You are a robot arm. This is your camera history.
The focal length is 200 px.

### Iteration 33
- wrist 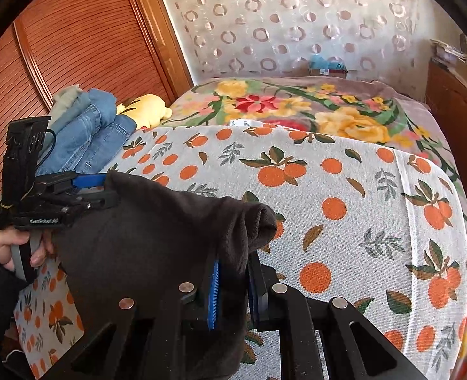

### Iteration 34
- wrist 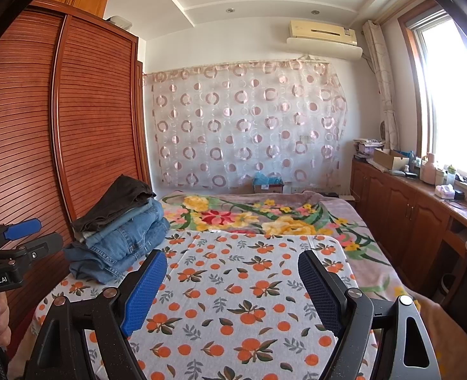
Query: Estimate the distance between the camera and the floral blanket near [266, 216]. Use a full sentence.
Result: From the lens, the floral blanket near [266, 216] is about 123.5 cm away.
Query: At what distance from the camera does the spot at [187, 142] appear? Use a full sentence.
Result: The spot at [187, 142] appears at a camera distance of 224.5 cm.
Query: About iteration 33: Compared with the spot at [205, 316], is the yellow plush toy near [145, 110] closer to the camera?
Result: No
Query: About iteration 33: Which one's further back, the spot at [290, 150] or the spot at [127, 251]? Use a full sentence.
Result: Of the spot at [290, 150] and the spot at [127, 251], the more remote from the camera is the spot at [290, 150].
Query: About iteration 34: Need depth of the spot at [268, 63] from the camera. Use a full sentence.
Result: The spot at [268, 63] sits 185.1 cm from the camera.
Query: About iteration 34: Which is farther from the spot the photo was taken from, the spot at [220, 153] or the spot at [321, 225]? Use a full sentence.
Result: Comparing how far the spot at [220, 153] and the spot at [321, 225] are from the camera, the farther is the spot at [220, 153].
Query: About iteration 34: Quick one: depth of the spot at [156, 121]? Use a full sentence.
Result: The spot at [156, 121] sits 220.2 cm from the camera.
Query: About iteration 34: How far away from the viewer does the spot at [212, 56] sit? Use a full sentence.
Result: As far as I can tell, the spot at [212, 56] is 191.8 cm from the camera.
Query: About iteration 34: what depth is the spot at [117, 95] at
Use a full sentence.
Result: The spot at [117, 95] has a depth from the camera of 104.0 cm.
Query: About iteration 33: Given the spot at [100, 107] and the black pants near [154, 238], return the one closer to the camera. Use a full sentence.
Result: Of the two, the spot at [100, 107] and the black pants near [154, 238], the one nearest the camera is the black pants near [154, 238].
